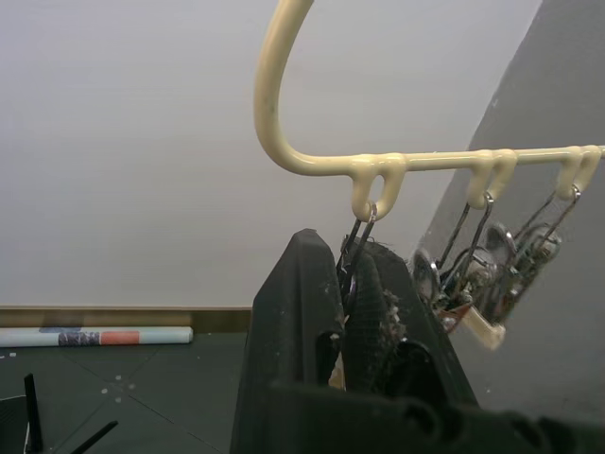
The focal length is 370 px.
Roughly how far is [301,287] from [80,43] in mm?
664

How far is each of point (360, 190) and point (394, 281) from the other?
33mm

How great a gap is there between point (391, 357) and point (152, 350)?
3.356 ft

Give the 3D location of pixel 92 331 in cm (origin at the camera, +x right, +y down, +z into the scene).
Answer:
(-52.0, 25.4, 91.0)

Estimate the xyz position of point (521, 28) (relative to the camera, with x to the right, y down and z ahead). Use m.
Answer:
(0.428, -0.392, 0.727)

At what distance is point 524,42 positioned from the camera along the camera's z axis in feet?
2.369

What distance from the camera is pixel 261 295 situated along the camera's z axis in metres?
0.078

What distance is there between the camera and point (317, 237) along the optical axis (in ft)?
0.289

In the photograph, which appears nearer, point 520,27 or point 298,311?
point 298,311

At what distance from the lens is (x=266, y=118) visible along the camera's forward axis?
0.085 meters

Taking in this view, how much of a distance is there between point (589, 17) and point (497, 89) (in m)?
0.188

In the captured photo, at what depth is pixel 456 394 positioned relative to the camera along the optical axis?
60 mm

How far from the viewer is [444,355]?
0.064 m

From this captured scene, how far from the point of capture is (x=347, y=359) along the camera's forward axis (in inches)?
2.84

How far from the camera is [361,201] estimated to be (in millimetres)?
104

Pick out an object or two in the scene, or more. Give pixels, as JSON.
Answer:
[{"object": "hanger clip", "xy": [357, 247]}]

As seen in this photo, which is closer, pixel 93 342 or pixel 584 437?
pixel 584 437
